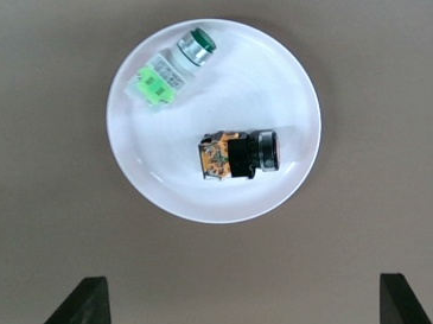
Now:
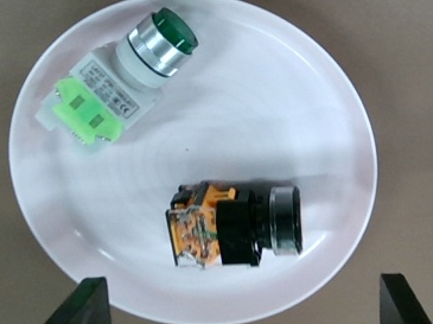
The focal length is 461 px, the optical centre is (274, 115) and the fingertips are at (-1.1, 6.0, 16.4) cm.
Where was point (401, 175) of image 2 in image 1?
[338, 127]
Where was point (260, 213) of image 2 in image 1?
[253, 145]
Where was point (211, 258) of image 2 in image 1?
[225, 173]
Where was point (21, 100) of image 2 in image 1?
[116, 81]
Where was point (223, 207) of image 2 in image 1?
[232, 142]
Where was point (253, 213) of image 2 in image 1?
[249, 145]
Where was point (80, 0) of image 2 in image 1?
[148, 24]
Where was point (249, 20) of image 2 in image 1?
[246, 34]
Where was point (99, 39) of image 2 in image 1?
[161, 45]
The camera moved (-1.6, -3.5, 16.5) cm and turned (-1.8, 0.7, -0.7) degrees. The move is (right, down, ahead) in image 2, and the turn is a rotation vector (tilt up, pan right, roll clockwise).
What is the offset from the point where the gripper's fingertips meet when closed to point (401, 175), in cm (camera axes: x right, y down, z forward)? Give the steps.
In image 1: (338, 127)
Lens distortion: small
Without the rotation = (338, 127) rotated by (1.8, -0.7, 0.7) degrees = (332, 113)
Shift in x = 332 − 401 = -69 px
Pixels from centre = 332 − 274 = 58 px
Depth = (focal length × move right − pixels from centre × move ahead) / shift = (461 × (-1.6) − 58 × 16.5) / (-69) = (-737.6 − 957) / (-69) = -1694.6 / (-69) = 24.6 cm
Right of the camera = (x − centre x) × depth / focal length = (401 − 274) × 24.6 / 461 = 6.8 cm
Down from the camera = (y − centre y) × depth / focal length = (175 − 115) × 24.6 / 461 = 3.2 cm
From the fingertips = (right, down, depth) − fingertips = (6.8, 3.2, 24.6) − (-1.1, 6.0, 16.4) = (7.9, -2.8, 8.2) cm
Between the fingers? no
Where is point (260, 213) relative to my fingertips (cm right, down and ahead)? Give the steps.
In image 1: (253, 145)
Lens distortion: small
Without the rotation = (253, 145) rotated by (1.8, -0.7, 0.7) degrees = (247, 130)
Shift in y = 130 − 213 = -83 px
Pixels from centre = 130 − 115 = 15 px
Depth = (focal length × move down − pixels from centre × move ahead) / shift = (461 × (-3.5) − 15 × 16.5) / (-83) = (-1613.5 − 247.5) / (-83) = -1861 / (-83) = 22.4 cm
Right of the camera = (x − centre x) × depth / focal length = (260 − 274) × 22.4 / 461 = -0.7 cm
Down from the camera = (y − centre y) × depth / focal length = (213 − 115) × 22.4 / 461 = 4.8 cm
From the fingertips = (right, down, depth) − fingertips = (-0.7, 4.8, 22.4) − (-1.1, 6.0, 16.4) = (0.4, -1.2, 6.0) cm
Between the fingers? no
